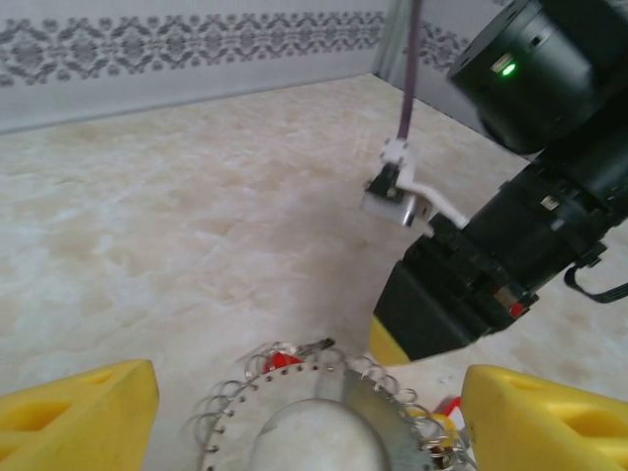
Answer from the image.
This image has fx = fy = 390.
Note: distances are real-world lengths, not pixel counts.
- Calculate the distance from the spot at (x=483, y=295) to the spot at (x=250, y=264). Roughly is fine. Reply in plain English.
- The straight-line distance between the spot at (x=483, y=295) and the spot at (x=250, y=264) is 210 mm.
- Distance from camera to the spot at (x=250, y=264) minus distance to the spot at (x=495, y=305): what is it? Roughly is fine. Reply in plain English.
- Behind the spot at (x=495, y=305), at a greater camera distance, sits the spot at (x=250, y=264), by 153 mm.
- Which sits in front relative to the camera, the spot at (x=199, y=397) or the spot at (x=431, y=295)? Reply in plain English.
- Of the spot at (x=199, y=397) and the spot at (x=431, y=295), the one in front from the camera's view is the spot at (x=431, y=295).
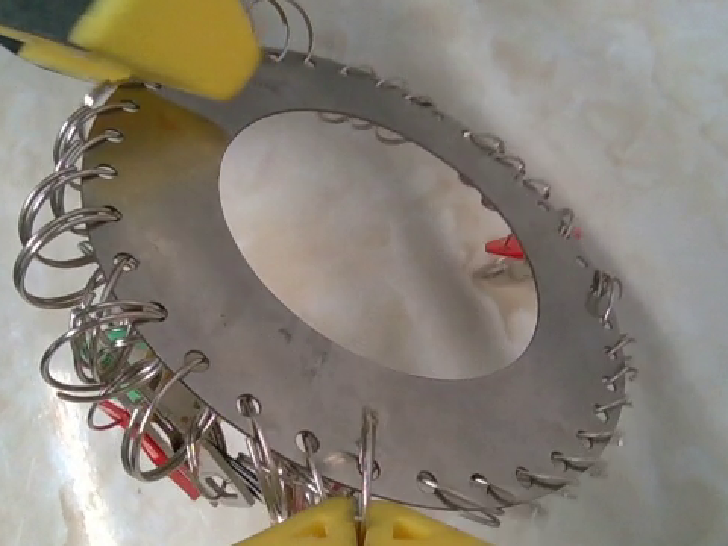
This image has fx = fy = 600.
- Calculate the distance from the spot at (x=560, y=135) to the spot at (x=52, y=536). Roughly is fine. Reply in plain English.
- The straight-line distance between the spot at (x=560, y=135) and the spot at (x=52, y=536) is 264 mm.
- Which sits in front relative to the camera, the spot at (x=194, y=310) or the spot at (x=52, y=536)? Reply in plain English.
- Of the spot at (x=194, y=310) and the spot at (x=52, y=536), the one in front from the camera's view is the spot at (x=194, y=310).
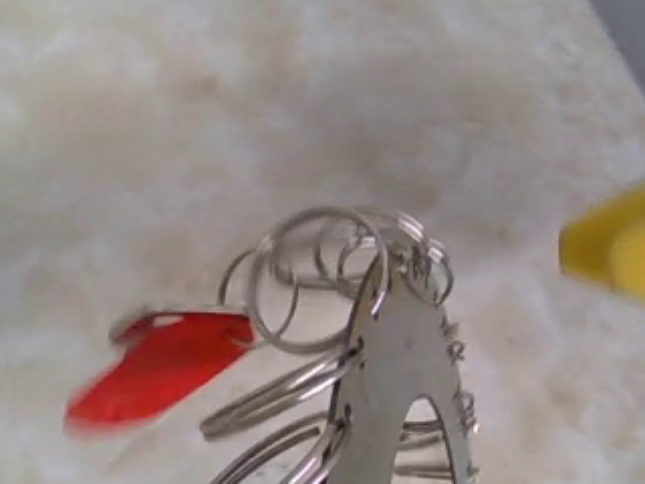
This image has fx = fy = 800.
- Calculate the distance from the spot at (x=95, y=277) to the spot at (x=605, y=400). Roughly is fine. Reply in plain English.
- The straight-line distance between the spot at (x=95, y=277) and the spot at (x=605, y=400) is 264 mm.
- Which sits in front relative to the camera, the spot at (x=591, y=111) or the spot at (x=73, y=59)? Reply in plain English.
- Of the spot at (x=591, y=111) and the spot at (x=73, y=59), the one in front from the camera's view is the spot at (x=73, y=59).
